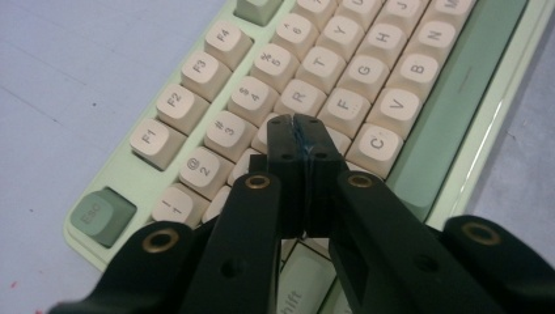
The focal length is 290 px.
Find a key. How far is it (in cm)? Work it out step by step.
Position in the image: (297, 98)
Edge pixels: (284, 93), (315, 112)
Size in pixels = √((315 − 284)² + (112 − 93)²) = 36 px
True size ≈ 1.6 cm
Depth = focal length × true size ÷ size in pixels = 290 × 1.6 ÷ 36 = 12.9 cm
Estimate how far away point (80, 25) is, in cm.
21.1
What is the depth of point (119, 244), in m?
0.116
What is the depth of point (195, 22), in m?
0.190
